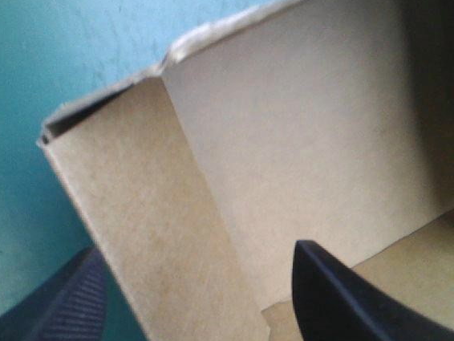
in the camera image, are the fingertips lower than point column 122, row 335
No.
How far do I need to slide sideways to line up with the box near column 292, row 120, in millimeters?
Roughly 66 millimeters to the right for the box near column 292, row 120.
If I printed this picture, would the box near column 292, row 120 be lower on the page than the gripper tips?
No.
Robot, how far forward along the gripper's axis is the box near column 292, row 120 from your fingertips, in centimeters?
16.0 centimeters or so.
